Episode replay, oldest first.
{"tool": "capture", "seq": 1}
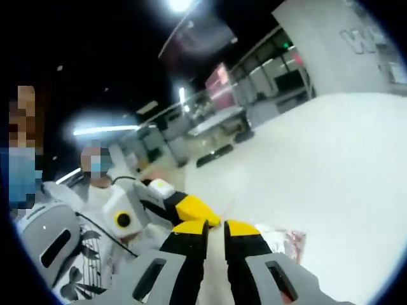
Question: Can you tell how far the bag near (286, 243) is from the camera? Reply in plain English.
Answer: In camera coordinates, the bag near (286, 243) has a depth of 11.8 cm.

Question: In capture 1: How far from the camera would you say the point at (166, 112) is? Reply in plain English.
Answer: The estimated depth of the point at (166, 112) from the camera is 414.8 cm.

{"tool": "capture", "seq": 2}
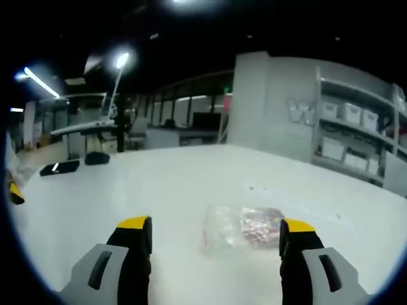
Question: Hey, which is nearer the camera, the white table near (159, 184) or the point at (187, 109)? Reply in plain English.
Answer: Comparing the white table near (159, 184) with the point at (187, 109), the nearer to the camera is the white table near (159, 184).

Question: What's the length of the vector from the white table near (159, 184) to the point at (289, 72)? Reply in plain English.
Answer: The direct distance between the white table near (159, 184) and the point at (289, 72) works out to 282.2 cm.

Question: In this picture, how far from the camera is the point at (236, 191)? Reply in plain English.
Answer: The point at (236, 191) has a depth from the camera of 29.0 cm.

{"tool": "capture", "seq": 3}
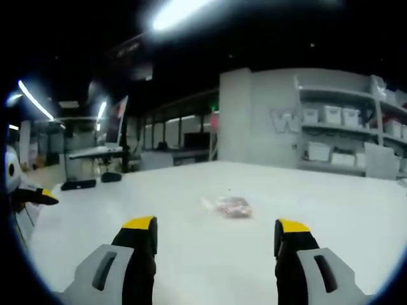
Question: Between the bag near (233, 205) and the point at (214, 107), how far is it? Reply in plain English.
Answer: The actual distance between the point at (214, 107) and the bag near (233, 205) is close to 345.4 cm.

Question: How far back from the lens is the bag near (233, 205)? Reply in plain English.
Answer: From where the picture was taken, the bag near (233, 205) is about 27.7 cm away.

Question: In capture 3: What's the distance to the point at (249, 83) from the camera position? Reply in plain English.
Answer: The point at (249, 83) lies at roughly 239.9 cm from the camera.

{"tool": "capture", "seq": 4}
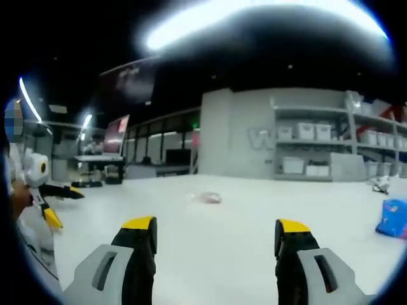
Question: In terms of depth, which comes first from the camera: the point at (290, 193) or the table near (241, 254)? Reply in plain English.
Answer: Checking the point at (290, 193) against the table near (241, 254), the one with less depth is the table near (241, 254).

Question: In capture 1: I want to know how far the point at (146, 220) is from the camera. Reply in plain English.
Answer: The point at (146, 220) sits 16.5 cm from the camera.

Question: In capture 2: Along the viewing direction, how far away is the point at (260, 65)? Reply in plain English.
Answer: From the lens, the point at (260, 65) is about 202.3 cm away.

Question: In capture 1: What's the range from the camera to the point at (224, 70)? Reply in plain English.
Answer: The point at (224, 70) has a depth from the camera of 53.2 cm.

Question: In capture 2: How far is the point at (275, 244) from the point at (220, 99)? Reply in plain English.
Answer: The segment joining the point at (275, 244) and the point at (220, 99) has a length of 352.2 cm.

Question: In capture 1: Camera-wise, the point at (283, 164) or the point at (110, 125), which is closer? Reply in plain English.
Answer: In the depth comparison of the point at (283, 164) and the point at (110, 125), the closer one is the point at (283, 164).

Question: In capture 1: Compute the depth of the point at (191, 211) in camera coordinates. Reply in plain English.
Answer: The range from the camera to the point at (191, 211) is 12.7 cm.

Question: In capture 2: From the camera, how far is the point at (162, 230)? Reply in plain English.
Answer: Measured from the camera, the point at (162, 230) is 15.3 cm away.

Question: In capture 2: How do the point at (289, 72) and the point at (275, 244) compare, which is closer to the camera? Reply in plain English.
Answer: Of the point at (289, 72) and the point at (275, 244), the camera is closer to the point at (275, 244).

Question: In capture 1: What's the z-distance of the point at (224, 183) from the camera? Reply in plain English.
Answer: Seen from the camera, the point at (224, 183) lies at a depth of 33.6 cm.

